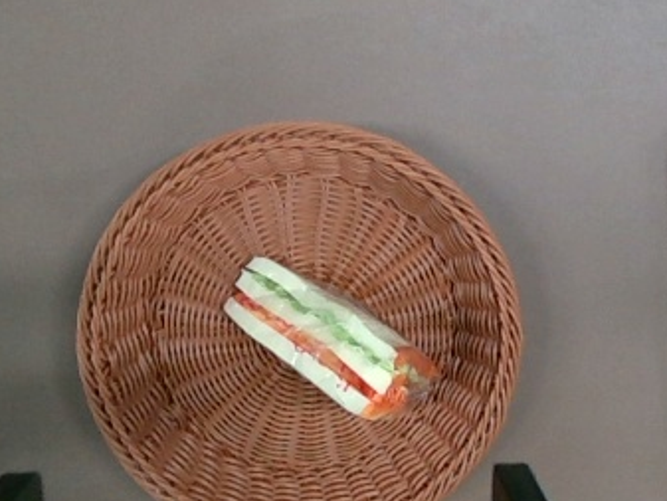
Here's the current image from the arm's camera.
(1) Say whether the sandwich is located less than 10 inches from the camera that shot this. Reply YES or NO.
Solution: NO
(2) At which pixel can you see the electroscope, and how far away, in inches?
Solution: not in the image
